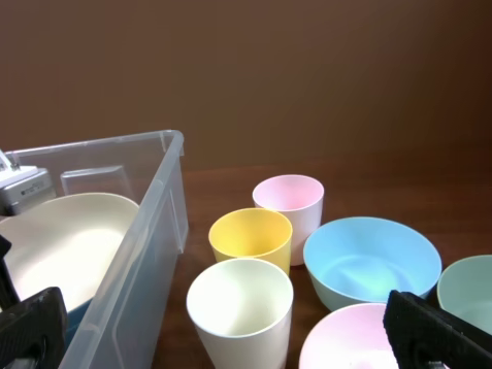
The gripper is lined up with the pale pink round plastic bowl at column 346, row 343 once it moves 0.086 m to the right and 0.150 m down.
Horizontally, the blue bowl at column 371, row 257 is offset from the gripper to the right.
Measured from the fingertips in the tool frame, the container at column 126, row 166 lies 0.151 m to the left, 0.101 m down and 0.356 m forward.
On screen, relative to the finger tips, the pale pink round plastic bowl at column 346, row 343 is lower.
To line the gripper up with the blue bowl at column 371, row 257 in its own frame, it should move 0.148 m to the right and 0.153 m down.
